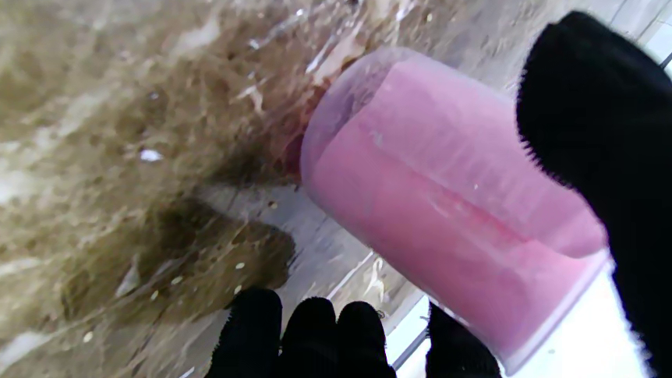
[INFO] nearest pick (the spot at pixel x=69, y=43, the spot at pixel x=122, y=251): spot at pixel x=69, y=43
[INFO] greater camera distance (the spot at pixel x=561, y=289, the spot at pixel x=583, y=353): spot at pixel x=583, y=353
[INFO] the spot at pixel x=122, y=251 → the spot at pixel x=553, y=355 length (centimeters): 49.4
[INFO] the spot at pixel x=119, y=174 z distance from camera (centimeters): 9.0
